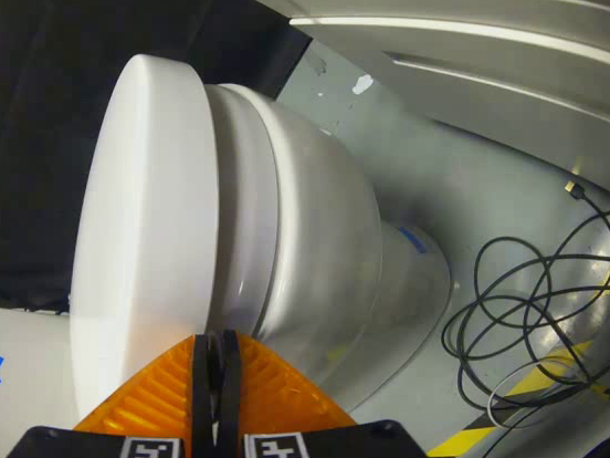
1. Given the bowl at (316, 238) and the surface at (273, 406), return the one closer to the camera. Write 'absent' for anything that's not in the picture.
Comparing the bowl at (316, 238) with the surface at (273, 406), the nearer to the camera is the surface at (273, 406).
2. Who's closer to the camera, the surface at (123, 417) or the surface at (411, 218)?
In this photo, of the surface at (123, 417) and the surface at (411, 218), the one closer to the camera is the surface at (123, 417).
